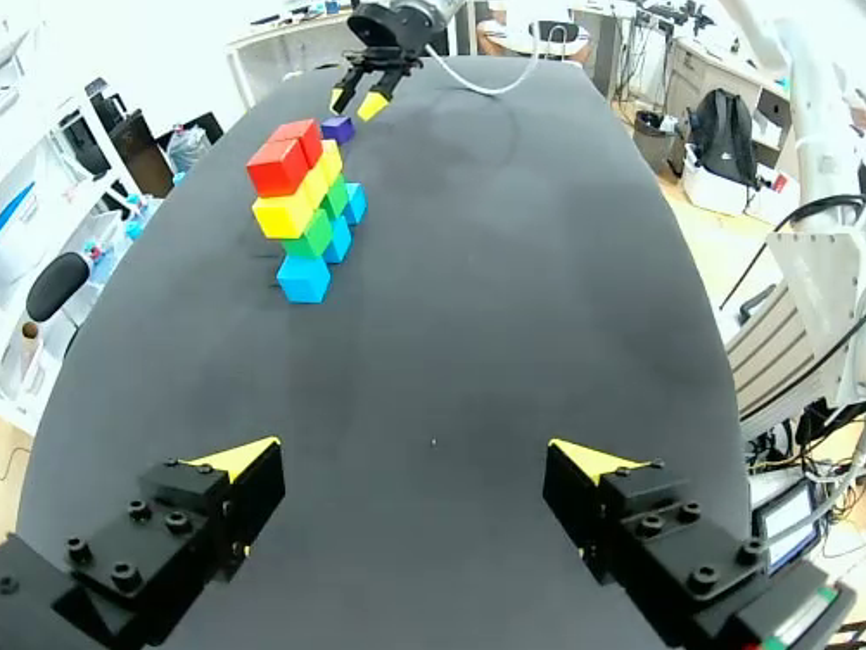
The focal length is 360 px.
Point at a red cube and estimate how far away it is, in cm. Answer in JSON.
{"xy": [279, 165], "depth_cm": 21.6}
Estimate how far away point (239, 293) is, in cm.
31.2
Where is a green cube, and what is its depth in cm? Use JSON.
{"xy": [313, 242], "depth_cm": 26.9}
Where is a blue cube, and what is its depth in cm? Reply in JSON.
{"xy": [301, 277], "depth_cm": 27.1}
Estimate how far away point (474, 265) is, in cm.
29.7
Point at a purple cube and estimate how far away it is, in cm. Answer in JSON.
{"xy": [336, 130], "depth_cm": 43.0}
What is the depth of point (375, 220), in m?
0.345
